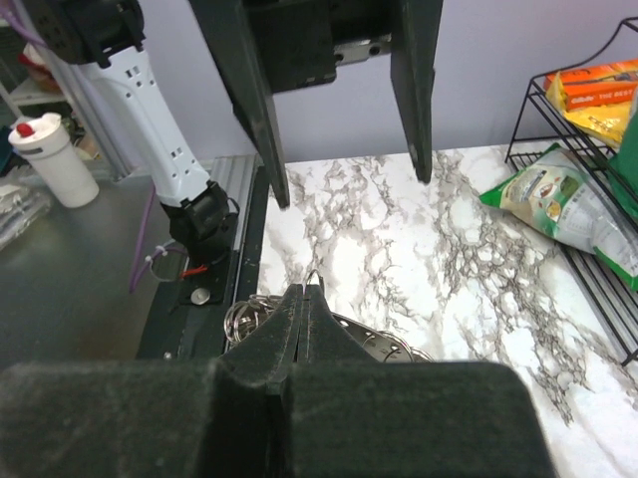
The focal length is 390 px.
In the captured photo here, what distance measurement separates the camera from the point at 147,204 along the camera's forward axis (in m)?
0.773

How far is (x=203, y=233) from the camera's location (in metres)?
0.577

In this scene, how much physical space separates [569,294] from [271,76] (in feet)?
1.763

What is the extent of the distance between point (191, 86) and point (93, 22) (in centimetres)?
37.4

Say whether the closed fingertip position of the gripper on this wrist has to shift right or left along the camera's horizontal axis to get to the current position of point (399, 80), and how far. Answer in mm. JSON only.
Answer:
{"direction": "right", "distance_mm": 43}

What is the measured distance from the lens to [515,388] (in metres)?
0.032

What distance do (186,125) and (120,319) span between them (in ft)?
1.389

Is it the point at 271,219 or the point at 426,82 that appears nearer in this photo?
the point at 426,82

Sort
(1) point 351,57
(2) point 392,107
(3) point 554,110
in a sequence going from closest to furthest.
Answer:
1. (1) point 351,57
2. (3) point 554,110
3. (2) point 392,107

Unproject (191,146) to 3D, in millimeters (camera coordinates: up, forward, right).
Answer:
(206, 852, -283)

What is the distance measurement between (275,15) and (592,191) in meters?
0.536

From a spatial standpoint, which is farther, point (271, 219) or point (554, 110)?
point (271, 219)

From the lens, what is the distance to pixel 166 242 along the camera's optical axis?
2.300 feet

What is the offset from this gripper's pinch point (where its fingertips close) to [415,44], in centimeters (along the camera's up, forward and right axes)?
(10.0, 1.0, 4.4)

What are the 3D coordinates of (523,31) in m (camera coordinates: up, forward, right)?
(0.369, 0.680, 0.355)

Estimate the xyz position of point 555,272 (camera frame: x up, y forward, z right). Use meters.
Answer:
(-0.047, 0.580, 0.350)

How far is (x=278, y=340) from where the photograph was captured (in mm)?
91

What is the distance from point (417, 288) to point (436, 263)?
0.058 m

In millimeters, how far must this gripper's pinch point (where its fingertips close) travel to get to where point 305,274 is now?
476

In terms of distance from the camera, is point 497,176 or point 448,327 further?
point 497,176

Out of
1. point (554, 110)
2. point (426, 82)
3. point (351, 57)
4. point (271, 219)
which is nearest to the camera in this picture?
point (426, 82)

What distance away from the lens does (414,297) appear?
0.574m

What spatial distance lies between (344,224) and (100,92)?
0.411 meters

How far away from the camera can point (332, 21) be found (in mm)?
202

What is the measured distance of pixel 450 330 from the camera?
53.3 cm

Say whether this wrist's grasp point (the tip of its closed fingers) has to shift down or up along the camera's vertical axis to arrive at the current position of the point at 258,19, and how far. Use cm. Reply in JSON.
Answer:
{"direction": "up", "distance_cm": 12.5}

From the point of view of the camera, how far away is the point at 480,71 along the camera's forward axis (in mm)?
730
